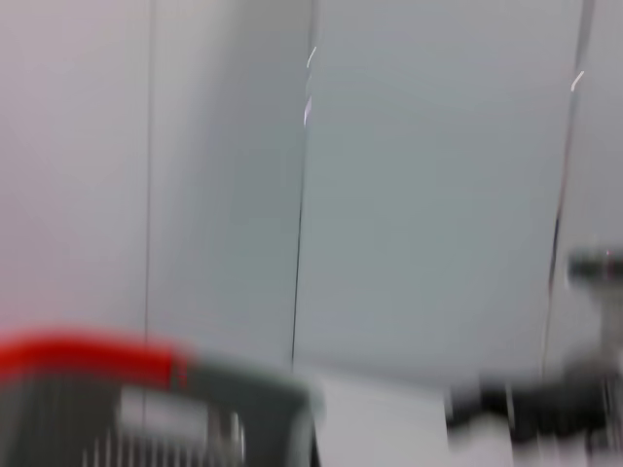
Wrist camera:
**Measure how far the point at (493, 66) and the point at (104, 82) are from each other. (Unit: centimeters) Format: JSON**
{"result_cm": 57.1}

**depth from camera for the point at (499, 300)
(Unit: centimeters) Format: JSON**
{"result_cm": 91.6}

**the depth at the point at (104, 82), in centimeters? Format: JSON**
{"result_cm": 52.5}

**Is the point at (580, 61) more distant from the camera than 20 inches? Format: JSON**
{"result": true}

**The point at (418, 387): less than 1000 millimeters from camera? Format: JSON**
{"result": true}

